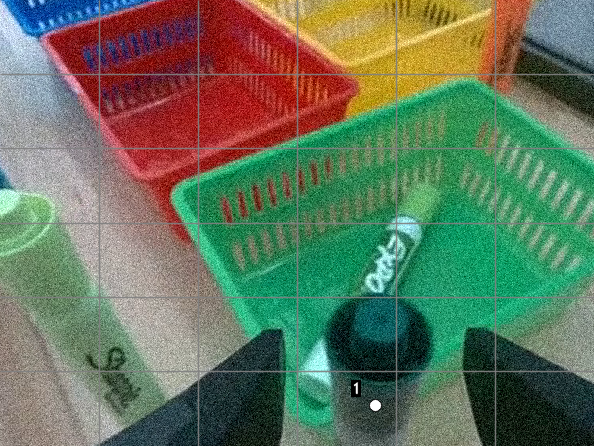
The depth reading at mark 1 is 8.8 cm.
